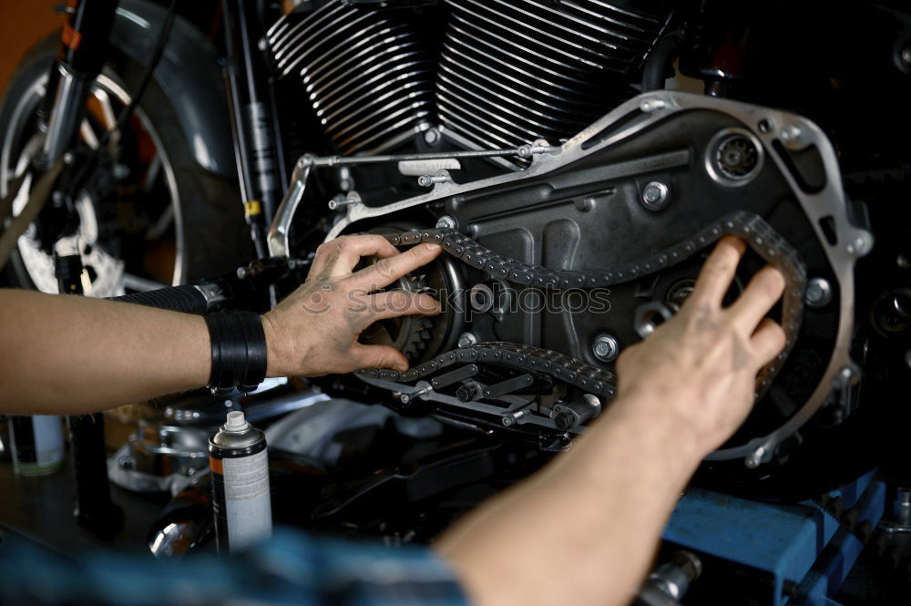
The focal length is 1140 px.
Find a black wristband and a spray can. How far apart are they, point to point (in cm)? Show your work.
Black wristband: pixel (236, 351), depth ≈ 111.7 cm
Spray can: pixel (240, 484), depth ≈ 116.2 cm
Difference across the image ≈ 13.7 cm
Depth difference = 116.2 − 111.7 = 4.5 cm
Total distance = √(difference across the image² + depth difference²) = √(13.7² + 4.5²) = 14.4 cm
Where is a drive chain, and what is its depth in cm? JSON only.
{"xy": [598, 277], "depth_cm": 110.4}
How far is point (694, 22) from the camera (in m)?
1.12
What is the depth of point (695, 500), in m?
1.16
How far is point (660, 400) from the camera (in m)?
0.84
